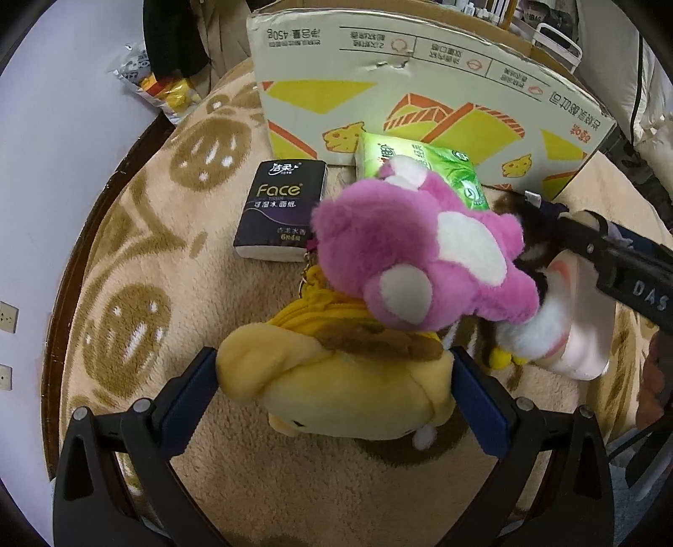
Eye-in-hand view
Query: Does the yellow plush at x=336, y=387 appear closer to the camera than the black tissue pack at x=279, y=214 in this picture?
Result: yep
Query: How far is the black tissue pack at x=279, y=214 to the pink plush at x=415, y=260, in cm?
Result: 8.7
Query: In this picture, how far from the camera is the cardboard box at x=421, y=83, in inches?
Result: 4.1
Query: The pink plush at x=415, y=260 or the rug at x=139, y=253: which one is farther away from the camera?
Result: rug
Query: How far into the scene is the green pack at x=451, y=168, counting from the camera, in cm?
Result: 12.7
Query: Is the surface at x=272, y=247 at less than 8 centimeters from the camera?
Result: nope
